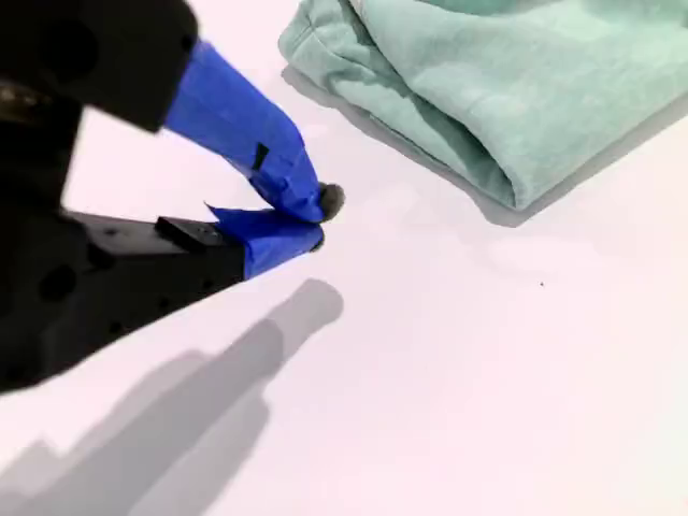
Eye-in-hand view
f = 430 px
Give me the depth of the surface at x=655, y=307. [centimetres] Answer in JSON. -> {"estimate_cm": 9.1}
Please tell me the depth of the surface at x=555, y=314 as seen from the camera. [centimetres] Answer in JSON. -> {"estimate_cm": 9.7}
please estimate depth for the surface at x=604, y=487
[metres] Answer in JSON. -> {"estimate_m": 0.076}
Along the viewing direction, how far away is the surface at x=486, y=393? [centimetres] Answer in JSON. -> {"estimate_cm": 9.2}
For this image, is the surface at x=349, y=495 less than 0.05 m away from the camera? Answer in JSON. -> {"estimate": false}
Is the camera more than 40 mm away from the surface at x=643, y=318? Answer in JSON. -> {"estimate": true}
